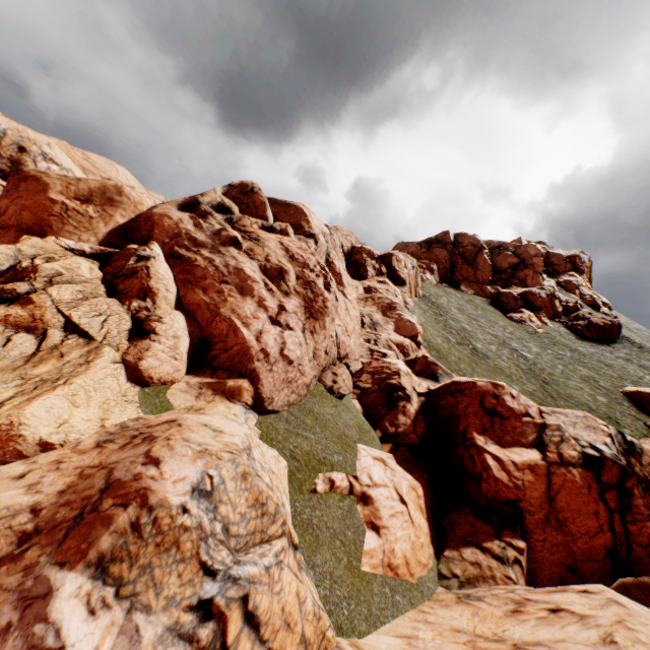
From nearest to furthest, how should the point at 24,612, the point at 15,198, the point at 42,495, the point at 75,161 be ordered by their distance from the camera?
the point at 24,612, the point at 42,495, the point at 15,198, the point at 75,161

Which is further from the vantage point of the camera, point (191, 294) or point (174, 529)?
point (191, 294)

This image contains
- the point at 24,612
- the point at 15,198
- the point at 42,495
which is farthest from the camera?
the point at 15,198

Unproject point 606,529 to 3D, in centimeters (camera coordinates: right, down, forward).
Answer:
(923, 671, 1065)

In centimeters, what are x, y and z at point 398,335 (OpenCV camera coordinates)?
(586, 85, 2584)

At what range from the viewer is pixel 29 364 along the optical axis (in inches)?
279

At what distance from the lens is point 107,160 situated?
77188mm

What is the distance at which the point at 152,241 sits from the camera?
1144cm

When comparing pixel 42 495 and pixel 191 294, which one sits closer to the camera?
pixel 42 495

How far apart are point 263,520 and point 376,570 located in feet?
14.5

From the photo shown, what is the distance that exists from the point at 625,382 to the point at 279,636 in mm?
50427

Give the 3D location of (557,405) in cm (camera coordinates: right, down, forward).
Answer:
(2246, 781, 3145)

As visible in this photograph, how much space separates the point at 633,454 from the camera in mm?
13039

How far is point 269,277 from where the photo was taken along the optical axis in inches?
487

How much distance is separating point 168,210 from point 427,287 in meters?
45.2

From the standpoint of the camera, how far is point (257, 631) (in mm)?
4348

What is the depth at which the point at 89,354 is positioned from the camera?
25.5 feet

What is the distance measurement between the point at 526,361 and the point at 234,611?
4287cm

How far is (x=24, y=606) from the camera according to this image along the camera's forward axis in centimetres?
344

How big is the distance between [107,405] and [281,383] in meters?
4.87

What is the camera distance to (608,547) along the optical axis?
1048cm

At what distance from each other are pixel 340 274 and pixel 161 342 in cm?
1246

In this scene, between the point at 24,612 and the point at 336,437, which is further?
the point at 336,437
